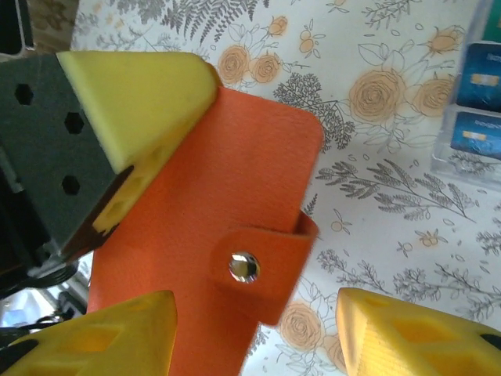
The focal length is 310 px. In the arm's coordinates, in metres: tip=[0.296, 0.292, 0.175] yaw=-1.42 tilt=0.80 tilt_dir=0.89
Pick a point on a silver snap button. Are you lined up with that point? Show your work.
Silver snap button: at (244, 266)
Spot straight below the gripper: (266, 300)
Offset right in the picture ≈ -0.004 m
Offset up in the picture ≈ 0.011 m
Picture right, in the arm's axes = (cos(yaw), sin(yaw)) = (cos(-1.42), sin(-1.42)) = (0.150, -0.989)
Picture up, in the arm's axes = (-sin(yaw), cos(yaw)) = (0.989, 0.150)
Move = offset right × picture right + offset up × picture up = -0.004 × (0.150, -0.989) + 0.011 × (0.989, 0.150) = (0.010, 0.006) m
Target = tip + move = (0.296, 0.292) + (0.010, 0.006) = (0.306, 0.298) m
Length of the move = √(0.010² + 0.006²) = 0.012 m
Lined up (within 0.02 m)? 0.012 < 0.02, so yes
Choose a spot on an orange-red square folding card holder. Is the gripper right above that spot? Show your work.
Orange-red square folding card holder: at (211, 235)
Spot straight below the gripper: (266, 300)
Offset right in the picture ≈ -0.015 m
Offset up in the picture ≈ 0.020 m
Picture right, in the arm's axes = (cos(yaw), sin(yaw)) = (cos(-1.42), sin(-1.42)) = (0.150, -0.989)
Picture up, in the arm's axes = (-sin(yaw), cos(yaw)) = (0.989, 0.150)
Move = offset right × picture right + offset up × picture up = -0.015 × (0.150, -0.989) + 0.020 × (0.989, 0.150) = (0.018, 0.018) m
Target = tip + move = (0.296, 0.292) + (0.018, 0.018) = (0.314, 0.310) m
Length of the move = √(0.018² + 0.018²) = 0.025 m
Lined up (within 0.02 m)? 0.025 ≥ 0.02, so no
